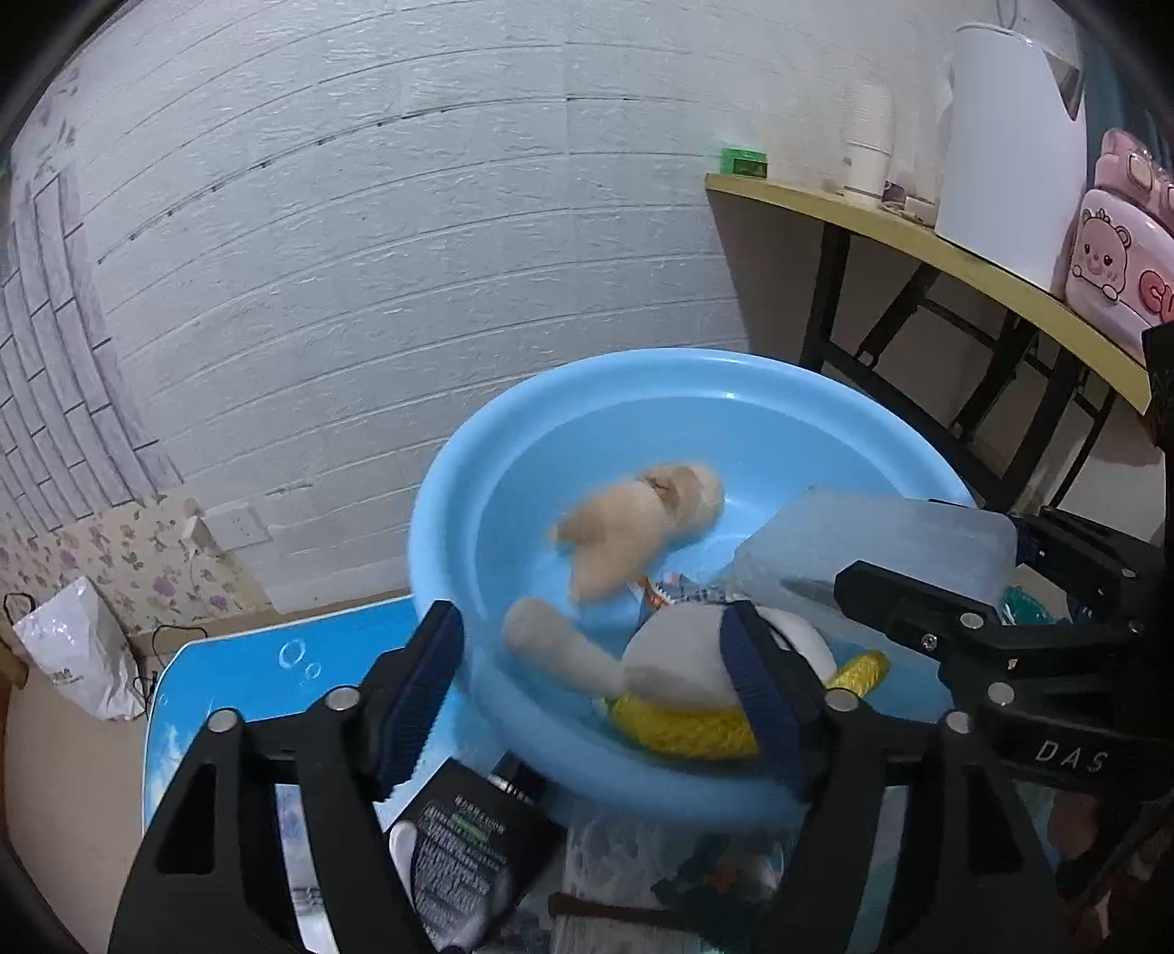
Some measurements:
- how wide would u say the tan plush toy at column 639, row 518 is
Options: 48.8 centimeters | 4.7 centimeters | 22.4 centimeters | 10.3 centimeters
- 4.7 centimeters
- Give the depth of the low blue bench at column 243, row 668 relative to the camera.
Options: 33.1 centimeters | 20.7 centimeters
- 20.7 centimeters
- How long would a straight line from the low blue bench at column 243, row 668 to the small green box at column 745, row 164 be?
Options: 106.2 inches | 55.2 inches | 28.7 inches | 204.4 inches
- 28.7 inches
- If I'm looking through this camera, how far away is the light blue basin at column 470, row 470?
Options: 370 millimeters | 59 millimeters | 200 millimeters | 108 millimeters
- 200 millimeters
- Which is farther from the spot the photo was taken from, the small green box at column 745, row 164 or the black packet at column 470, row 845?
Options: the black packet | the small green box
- the small green box
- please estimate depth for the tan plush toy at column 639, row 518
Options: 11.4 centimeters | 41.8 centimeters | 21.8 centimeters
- 21.8 centimeters
